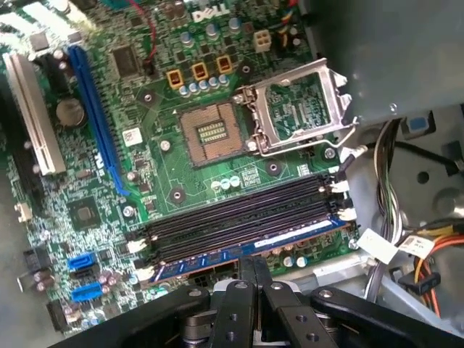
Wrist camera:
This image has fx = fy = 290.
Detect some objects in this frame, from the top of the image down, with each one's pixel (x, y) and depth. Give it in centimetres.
- red wire: [141, 11]; 20.5 cm
- green motherboard: [167, 75]; 20.7 cm
- blue RAM stick: [99, 125]; 20.0 cm
- black cable bundle: [384, 148]; 20.6 cm
- blue RAM stick: [272, 241]; 18.9 cm
- orange wire: [452, 241]; 17.9 cm
- blue RAM stick: [85, 260]; 20.9 cm
- blue RAM stick: [93, 291]; 21.4 cm

